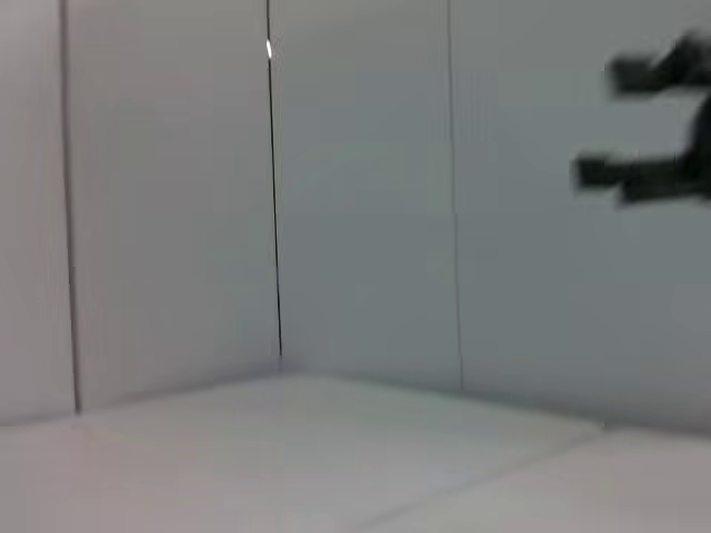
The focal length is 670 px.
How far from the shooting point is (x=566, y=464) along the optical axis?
62.4 cm

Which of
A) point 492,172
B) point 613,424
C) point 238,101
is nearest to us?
point 613,424

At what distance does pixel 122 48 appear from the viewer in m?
1.006

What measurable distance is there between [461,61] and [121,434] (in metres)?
0.665

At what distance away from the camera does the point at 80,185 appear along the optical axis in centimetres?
95.5

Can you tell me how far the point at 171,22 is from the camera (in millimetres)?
1064

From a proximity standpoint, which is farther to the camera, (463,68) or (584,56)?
(463,68)

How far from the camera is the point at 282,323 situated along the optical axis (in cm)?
121.8

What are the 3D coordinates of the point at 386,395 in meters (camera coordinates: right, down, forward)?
(0.054, 0.181, 0.969)

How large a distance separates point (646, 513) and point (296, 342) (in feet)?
2.505

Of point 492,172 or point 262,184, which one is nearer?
point 492,172

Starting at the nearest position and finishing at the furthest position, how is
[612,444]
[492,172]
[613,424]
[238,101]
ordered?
[612,444]
[613,424]
[492,172]
[238,101]

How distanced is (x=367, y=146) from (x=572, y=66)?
1.127ft

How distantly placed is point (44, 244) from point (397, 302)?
50.8 centimetres

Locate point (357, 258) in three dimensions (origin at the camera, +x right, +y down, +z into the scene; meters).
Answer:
(0.014, -0.019, 1.101)

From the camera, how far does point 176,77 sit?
106.5cm

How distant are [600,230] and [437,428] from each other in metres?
0.313

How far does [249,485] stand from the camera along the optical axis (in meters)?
0.601

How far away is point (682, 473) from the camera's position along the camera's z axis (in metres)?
0.588

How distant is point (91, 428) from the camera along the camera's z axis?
85.7 centimetres

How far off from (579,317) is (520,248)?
118mm

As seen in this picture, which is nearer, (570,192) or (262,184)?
(570,192)

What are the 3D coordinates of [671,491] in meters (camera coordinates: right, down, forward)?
(0.258, 0.177, 0.546)
